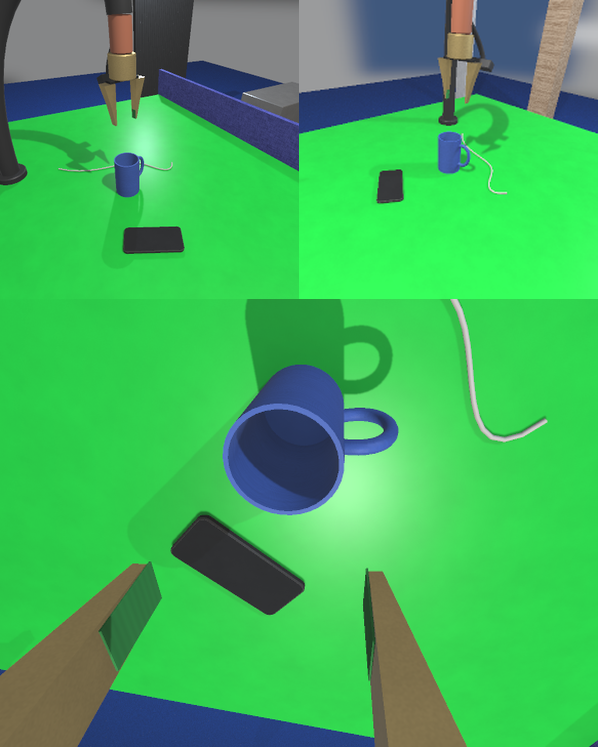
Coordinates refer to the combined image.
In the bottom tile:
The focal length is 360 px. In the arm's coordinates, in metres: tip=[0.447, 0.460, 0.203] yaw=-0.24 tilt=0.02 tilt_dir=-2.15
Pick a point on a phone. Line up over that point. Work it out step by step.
Phone: at (236, 565)
Spot straight below the gripper: (313, 394)
Error right in the picture ≈ -0.083 m
Error up in the picture ≈ -0.185 m
Picture right, in the arm's axes = (cos(yaw), sin(yaw)) = (cos(-0.24), sin(-0.24)) = (0.971, -0.238)
Picture up, in the arm's axes = (-sin(yaw), cos(yaw)) = (0.238, 0.971)
Move = error right × picture right + error up × picture up = -0.083 × (0.971, -0.238) + (-0.185) × (0.238, 0.971) = (-0.125, -0.160) m
Target = tip + move = (0.447, 0.460) + (-0.125, -0.160) = (0.322, 0.300) m
Distance to move = √((-0.125)² + (-0.160)²) = 0.203 m
Lined up already (within 0.02 m)? 0.203 ≥ 0.02, so no
